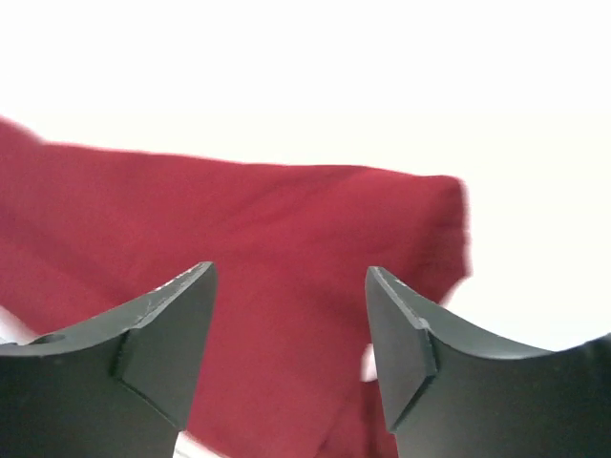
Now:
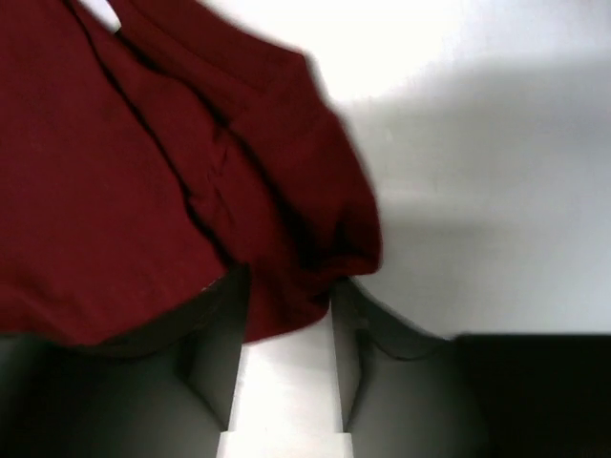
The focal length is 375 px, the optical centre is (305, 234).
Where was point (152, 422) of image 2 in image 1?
on the gripper
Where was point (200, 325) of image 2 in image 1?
on the gripper
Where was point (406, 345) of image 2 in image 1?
on the gripper
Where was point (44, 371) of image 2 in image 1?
on the gripper
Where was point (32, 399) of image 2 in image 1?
on the gripper
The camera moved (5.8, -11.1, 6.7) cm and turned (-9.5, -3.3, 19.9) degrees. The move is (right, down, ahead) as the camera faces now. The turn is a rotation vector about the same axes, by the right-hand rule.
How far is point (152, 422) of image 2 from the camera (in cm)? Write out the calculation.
Same point in image 1: it moves with the camera, so can't triangulate
Depth ≈ 5.6 cm
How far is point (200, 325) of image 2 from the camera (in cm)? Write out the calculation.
Same point in image 1: it moves with the camera, so can't triangulate
Depth ≈ 8.7 cm
